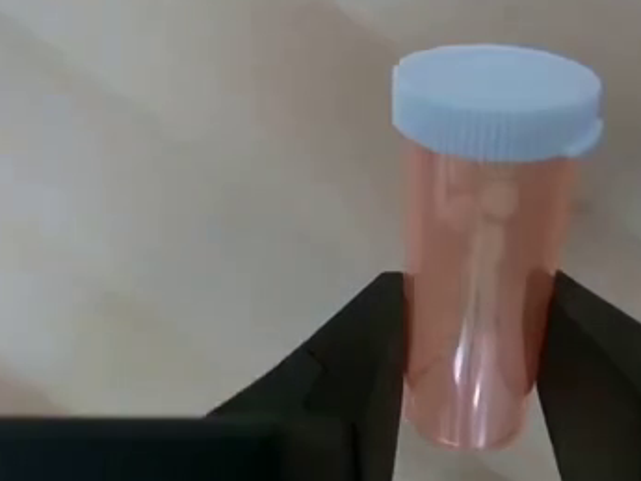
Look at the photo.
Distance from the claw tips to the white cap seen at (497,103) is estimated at 1.9 inches.
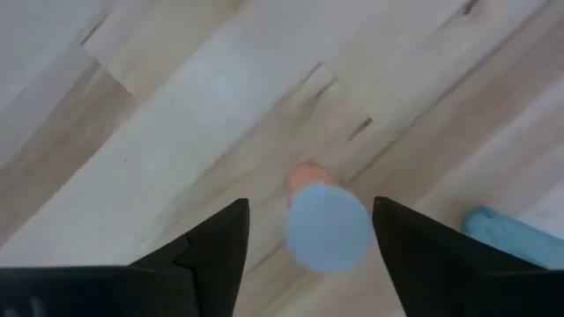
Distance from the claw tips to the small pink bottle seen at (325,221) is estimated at 1.0 inches.
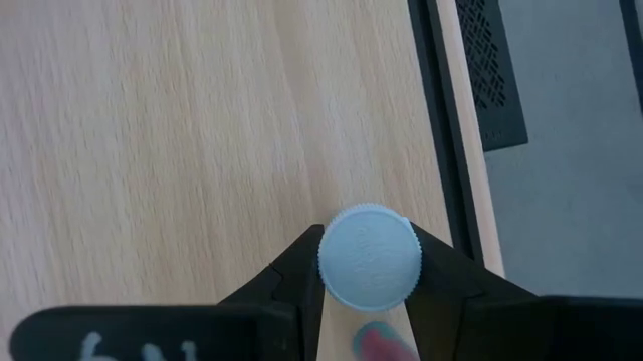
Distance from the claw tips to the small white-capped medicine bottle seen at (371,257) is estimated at 1.1 inches.
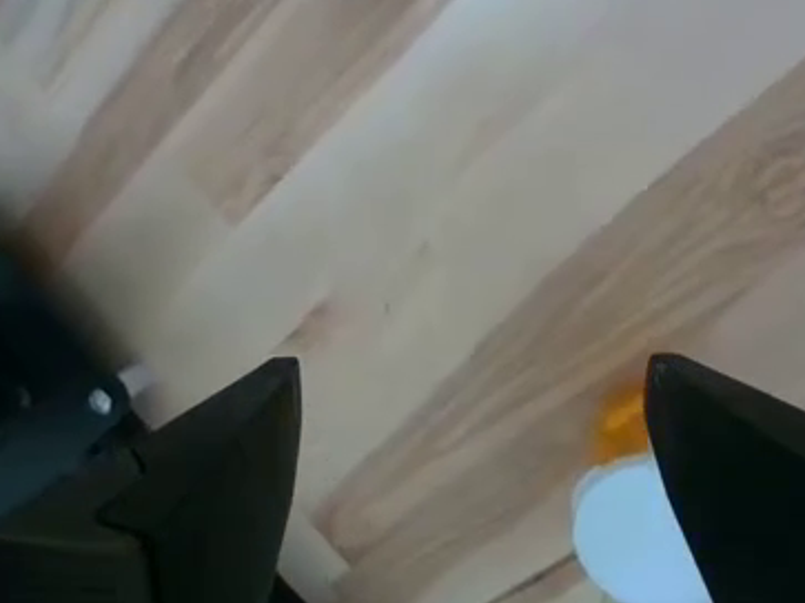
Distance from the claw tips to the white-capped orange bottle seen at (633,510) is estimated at 4.2 inches.
